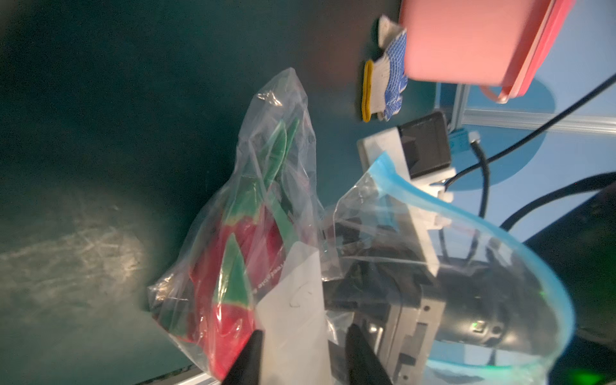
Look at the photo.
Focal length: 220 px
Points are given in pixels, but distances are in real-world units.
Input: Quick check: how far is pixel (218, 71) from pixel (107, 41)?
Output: Around 0.056m.
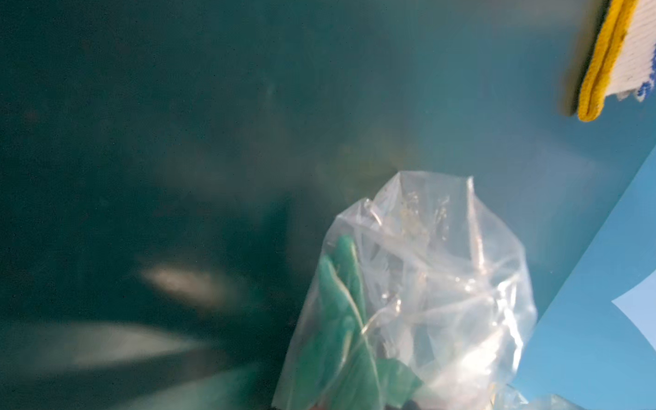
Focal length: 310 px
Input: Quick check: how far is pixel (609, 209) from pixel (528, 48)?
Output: Around 0.563m.
